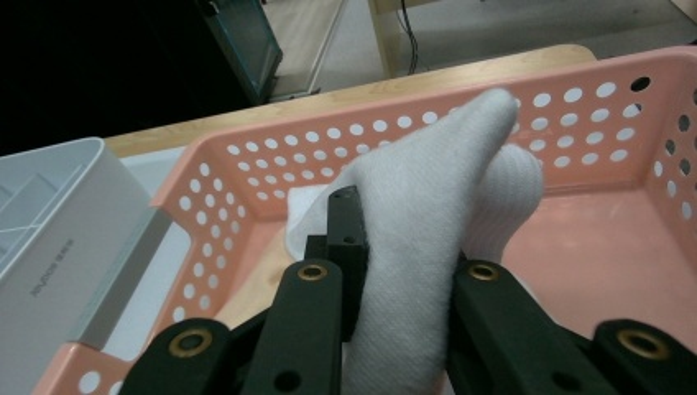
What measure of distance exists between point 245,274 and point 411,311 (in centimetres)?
21.1

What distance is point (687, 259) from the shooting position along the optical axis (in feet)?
0.589

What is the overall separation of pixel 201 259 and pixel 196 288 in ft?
0.062

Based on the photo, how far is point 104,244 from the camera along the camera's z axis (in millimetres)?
286

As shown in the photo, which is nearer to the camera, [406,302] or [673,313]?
[406,302]

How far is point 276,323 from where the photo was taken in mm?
57

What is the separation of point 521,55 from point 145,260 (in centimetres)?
39.5

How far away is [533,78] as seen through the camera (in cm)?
18.6

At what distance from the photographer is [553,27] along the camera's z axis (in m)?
1.567

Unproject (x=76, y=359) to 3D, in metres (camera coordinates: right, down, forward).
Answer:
(-0.119, 0.071, 0.156)

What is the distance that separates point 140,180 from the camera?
0.396m

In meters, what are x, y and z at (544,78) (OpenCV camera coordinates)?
(0.103, -0.062, 0.185)

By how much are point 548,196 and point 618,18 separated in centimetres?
175.6

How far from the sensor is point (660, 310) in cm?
17.0

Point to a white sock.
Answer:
[426, 214]

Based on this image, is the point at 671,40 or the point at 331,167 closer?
the point at 331,167

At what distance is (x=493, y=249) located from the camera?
3.97 inches

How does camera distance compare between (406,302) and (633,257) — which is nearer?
(406,302)
